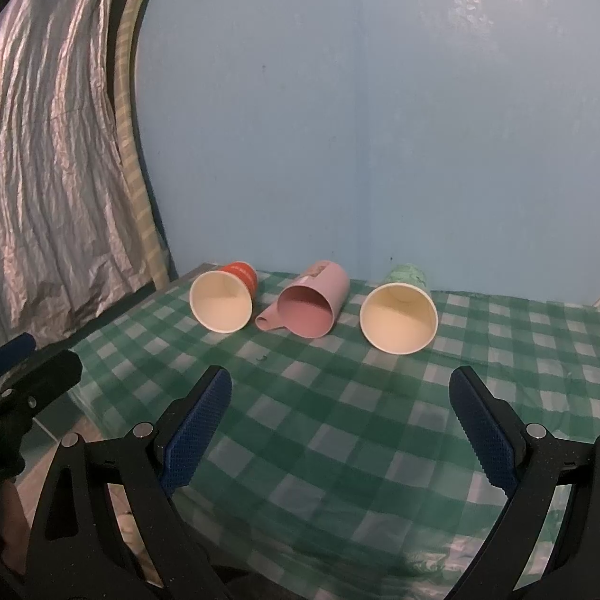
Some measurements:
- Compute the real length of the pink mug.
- 108 millimeters
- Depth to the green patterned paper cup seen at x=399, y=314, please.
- 371 millimeters
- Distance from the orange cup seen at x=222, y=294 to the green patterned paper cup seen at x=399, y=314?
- 237 millimeters
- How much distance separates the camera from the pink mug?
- 388 millimeters
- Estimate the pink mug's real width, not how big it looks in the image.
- 75 millimeters
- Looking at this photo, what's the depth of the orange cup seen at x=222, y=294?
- 377 millimeters
